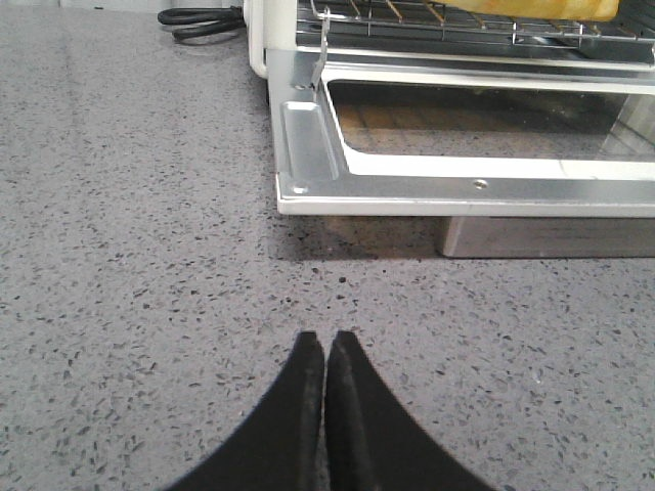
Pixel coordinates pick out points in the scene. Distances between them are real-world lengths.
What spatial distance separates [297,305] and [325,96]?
11.9 cm

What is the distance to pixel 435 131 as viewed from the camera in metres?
0.331

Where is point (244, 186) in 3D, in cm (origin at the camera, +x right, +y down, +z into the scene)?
(-4.3, -2.0, 25.9)

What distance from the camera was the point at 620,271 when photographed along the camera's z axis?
0.737 feet

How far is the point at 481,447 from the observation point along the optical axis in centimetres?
15.0

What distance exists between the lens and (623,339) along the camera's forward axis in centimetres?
19.0

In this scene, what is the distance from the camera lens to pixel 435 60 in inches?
12.94

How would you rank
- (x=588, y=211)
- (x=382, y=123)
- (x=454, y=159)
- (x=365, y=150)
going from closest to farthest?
(x=588, y=211) < (x=454, y=159) < (x=365, y=150) < (x=382, y=123)

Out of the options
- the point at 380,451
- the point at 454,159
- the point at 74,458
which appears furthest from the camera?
the point at 454,159

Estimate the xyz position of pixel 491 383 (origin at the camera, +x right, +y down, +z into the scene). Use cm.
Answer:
(5.5, 5.3, 16.9)

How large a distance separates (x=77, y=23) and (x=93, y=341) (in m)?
0.411

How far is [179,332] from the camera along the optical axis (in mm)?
177

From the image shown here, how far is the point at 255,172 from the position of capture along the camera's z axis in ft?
0.892

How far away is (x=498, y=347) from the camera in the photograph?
0.599 ft

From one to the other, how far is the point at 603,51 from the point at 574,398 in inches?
12.35

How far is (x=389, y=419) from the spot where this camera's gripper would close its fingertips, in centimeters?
4.0

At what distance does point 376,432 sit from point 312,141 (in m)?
0.164

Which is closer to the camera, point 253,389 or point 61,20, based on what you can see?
point 253,389

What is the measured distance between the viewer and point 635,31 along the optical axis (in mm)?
380

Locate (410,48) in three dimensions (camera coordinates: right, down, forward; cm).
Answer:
(5.5, -11.8, 33.8)

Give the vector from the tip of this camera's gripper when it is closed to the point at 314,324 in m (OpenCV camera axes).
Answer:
(-0.004, 0.003, 0.068)

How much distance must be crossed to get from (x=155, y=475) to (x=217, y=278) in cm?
7.9

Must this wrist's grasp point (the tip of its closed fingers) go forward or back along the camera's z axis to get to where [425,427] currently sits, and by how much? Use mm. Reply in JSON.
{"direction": "forward", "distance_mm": 38}

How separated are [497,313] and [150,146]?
0.205 meters

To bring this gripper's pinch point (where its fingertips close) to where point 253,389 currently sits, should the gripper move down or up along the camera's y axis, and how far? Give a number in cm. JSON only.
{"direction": "down", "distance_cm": 1.9}

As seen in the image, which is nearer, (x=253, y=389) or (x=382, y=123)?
(x=253, y=389)

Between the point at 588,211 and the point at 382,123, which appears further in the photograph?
the point at 382,123
